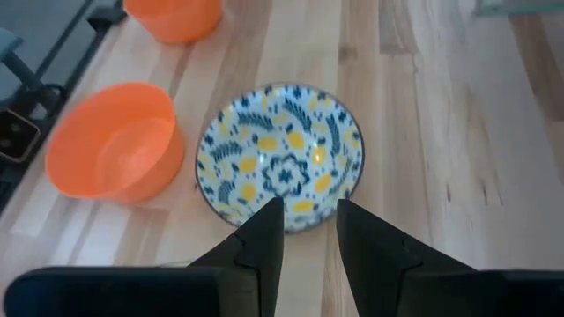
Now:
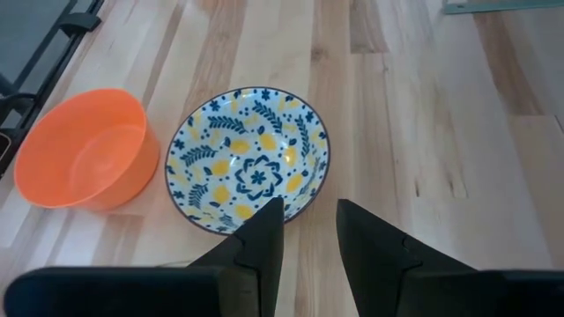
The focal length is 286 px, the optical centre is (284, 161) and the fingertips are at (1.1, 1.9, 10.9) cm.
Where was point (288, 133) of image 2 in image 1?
[317, 132]
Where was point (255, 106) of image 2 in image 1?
[285, 104]
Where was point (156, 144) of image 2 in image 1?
[181, 140]
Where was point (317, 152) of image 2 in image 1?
[349, 153]
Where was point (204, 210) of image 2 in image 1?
[233, 206]
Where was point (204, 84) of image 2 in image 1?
[230, 82]
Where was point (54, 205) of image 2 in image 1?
[81, 196]
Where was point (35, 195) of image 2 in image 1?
[64, 184]
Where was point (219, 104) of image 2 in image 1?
[250, 100]
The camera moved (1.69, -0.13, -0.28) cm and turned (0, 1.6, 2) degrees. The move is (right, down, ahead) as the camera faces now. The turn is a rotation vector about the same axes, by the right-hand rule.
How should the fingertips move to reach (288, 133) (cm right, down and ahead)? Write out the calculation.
Same point in image 1: (317, 132)
Lens distortion: small
With the camera's turn undone = (317, 132) rotated by (0, -1.6, -2) degrees = (308, 131)
Disparity in x = 308 - 288 = 20 px
Pixels from centre = 308 - 284 = 24 px
Depth = (focal length * move right - pixels from centre * move ahead) / disparity = (286 * 1.69 - 24 * (-0.28)) / 20 = (483.34 - (-6.72)) / 20 = 490.06 / 20 = 24.5 cm
Right of the camera = (x - centre x) * depth / focal length = (288 - 284) * 24.5 / 286 = 0.3 cm
Down from the camera = (y - centre y) * depth / focal length = (133 - 161) * 24.5 / 286 = -2.4 cm
Offset = (right, down, depth) - fingertips = (0.3, -2.4, 24.5) - (1.1, 1.9, 10.9) = (-0.8, -4.3, 13.6) cm
Between the fingers? no
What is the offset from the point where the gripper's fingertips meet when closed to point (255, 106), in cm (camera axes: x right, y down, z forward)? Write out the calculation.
Same point in image 1: (285, 104)
Lens distortion: small
With the camera's turn undone = (285, 104) rotated by (0, -1.6, -2) degrees = (275, 104)
Disparity in x = 275 - 255 = 20 px
Pixels from centre = 275 - 284 = -9 px
Depth = (focal length * move right - pixels from centre * move ahead) / disparity = (286 * 1.69 - (-9) * (-0.28)) / 20 = (483.34 - 2.52) / 20 = 480.82 / 20 = 24.0 cm
Right of the camera = (x - centre x) * depth / focal length = (255 - 284) * 24.0 / 286 = -2.4 cm
Down from the camera = (y - centre y) * depth / focal length = (106 - 161) * 24.0 / 286 = -4.6 cm
Offset = (right, down, depth) - fingertips = (-2.4, -4.6, 24.0) - (1.1, 1.9, 10.9) = (-3.5, -6.5, 13.1) cm
Between the fingers? no
